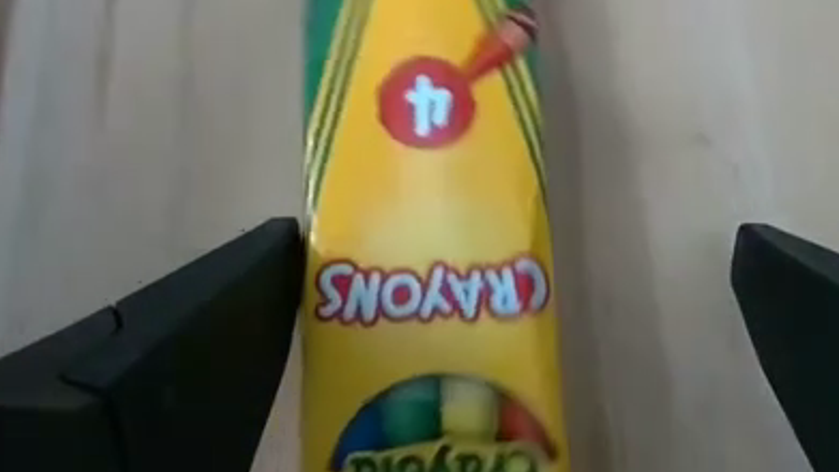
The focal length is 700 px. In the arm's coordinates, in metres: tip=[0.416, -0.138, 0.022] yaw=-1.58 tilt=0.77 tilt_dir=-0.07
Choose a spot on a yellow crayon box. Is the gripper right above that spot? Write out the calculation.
Yellow crayon box: at (432, 181)
Where the gripper would land: (519, 263)
Offset right in the picture ≈ -0.014 m
Offset up in the picture ≈ 0.009 m
Picture right, in the arm's axes = (cos(yaw), sin(yaw)) = (cos(-1.58), sin(-1.58)) = (-0.009, -1.000)
Picture up, in the arm's axes = (-sin(yaw), cos(yaw)) = (1.000, -0.009)
Move = offset right × picture right + offset up × picture up = -0.014 × (-0.009, -1.000) + 0.009 × (1.000, -0.009) = (0.009, 0.014) m
New position = tip + move = (0.416, -0.138) + (0.009, 0.014) = (0.425, -0.124) m
Length of the move = √(0.009² + 0.014²) = 0.017 m
Lined up (within 0.02 m)? 0.017 < 0.02, so yes
